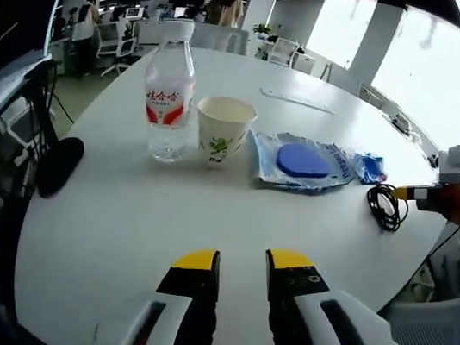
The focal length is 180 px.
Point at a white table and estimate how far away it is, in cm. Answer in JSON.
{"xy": [134, 233], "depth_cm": 15.7}
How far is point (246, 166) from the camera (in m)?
0.271
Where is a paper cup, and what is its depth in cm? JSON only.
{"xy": [226, 129], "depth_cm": 19.9}
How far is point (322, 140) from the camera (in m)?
0.409
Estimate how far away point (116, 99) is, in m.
0.308
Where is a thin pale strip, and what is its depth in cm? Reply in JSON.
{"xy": [295, 97], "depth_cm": 57.6}
